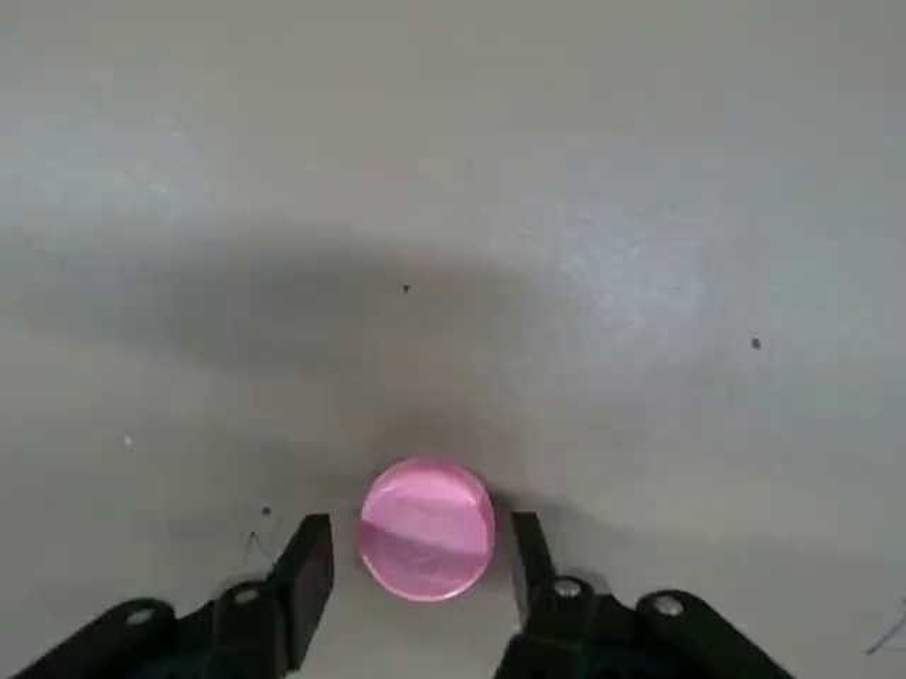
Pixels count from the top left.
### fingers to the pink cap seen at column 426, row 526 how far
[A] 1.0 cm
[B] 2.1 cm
[A]

